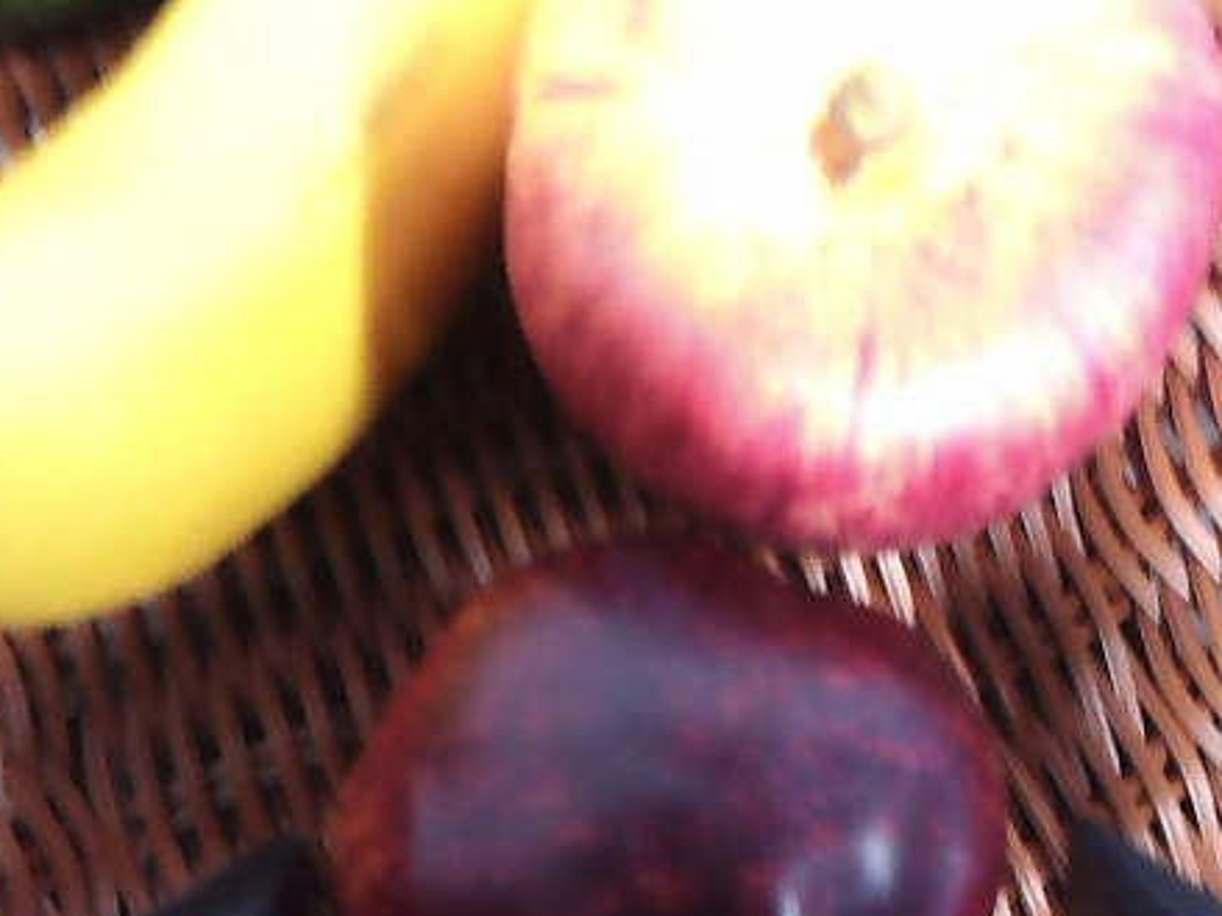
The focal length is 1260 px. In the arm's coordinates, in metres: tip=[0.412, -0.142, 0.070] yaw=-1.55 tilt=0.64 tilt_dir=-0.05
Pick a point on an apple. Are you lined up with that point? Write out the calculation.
Apple: at (666, 828)
Spot straight below the gripper: (702, 862)
Error right in the picture ≈ -0.005 m
Error up in the picture ≈ 0.001 m
Picture right, in the arm's axes = (cos(yaw), sin(yaw)) = (cos(-1.55), sin(-1.55)) = (0.021, -1.000)
Picture up, in the arm's axes = (-sin(yaw), cos(yaw)) = (1.000, 0.021)
Move = error right × picture right + error up × picture up = -0.005 × (0.021, -1.000) + 0.001 × (1.000, 0.021) = (0.001, 0.005) m
New position = tip + move = (0.412, -0.142) + (0.001, 0.005) = (0.413, -0.137) m
Distance to move = √(0.001² + 0.005²) = 0.005 m
Lined up (within 0.02 m)? 0.005 < 0.02, so yes
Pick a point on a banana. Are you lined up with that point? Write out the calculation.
Banana: at (129, 346)
Spot straight below the gripper: (702, 862)
Error right in the picture ≈ -0.049 m
Error up in the picture ≈ 0.041 m
Picture right, in the arm's axes = (cos(yaw), sin(yaw)) = (cos(-1.55), sin(-1.55)) = (0.021, -1.000)
Picture up, in the arm's axes = (-sin(yaw), cos(yaw)) = (1.000, 0.021)
Move = error right × picture right + error up × picture up = -0.049 × (0.021, -1.000) + 0.041 × (1.000, 0.021) = (0.040, 0.050) m
New position = tip + move = (0.412, -0.142) + (0.040, 0.050) = (0.452, -0.092) m
Distance to move = √(0.040² + 0.050²) = 0.064 m
Lined up (within 0.02 m)? 0.064 ≥ 0.02, so no
